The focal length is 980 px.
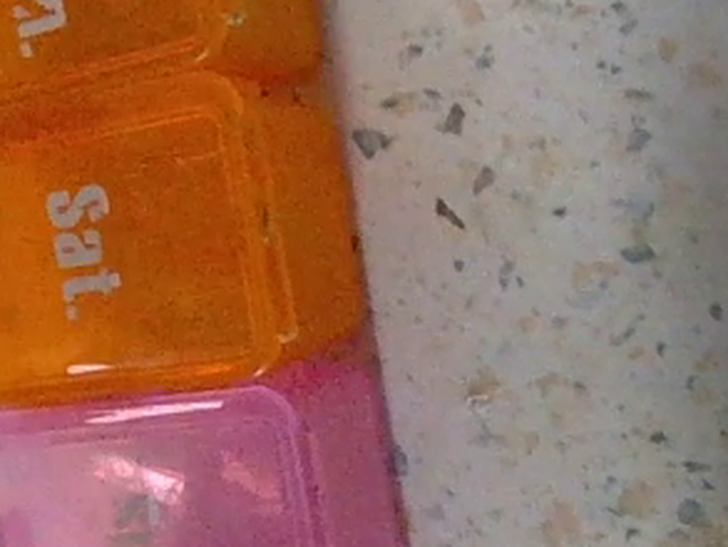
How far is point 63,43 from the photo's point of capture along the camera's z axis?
0.095 m

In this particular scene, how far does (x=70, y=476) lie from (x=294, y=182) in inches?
1.44

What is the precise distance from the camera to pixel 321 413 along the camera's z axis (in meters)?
0.095

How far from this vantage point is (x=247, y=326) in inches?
3.56

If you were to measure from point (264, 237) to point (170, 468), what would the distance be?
24 mm

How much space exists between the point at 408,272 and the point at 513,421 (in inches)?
0.78

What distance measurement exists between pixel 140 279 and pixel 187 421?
0.046ft

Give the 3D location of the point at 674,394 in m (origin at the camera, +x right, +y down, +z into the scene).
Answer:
(0.032, 0.012, 0.098)

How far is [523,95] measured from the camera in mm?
101

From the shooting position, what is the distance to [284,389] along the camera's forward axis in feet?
0.302

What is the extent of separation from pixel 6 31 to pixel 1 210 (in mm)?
17

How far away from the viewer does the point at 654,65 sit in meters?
0.096

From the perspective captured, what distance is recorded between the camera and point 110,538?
0.099m

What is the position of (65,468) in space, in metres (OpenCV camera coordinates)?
(-0.029, 0.019, 0.100)

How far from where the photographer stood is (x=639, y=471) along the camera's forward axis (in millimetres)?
100

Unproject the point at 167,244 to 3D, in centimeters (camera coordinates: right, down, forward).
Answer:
(-1.8, -0.3, 9.3)

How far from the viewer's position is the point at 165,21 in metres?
0.091
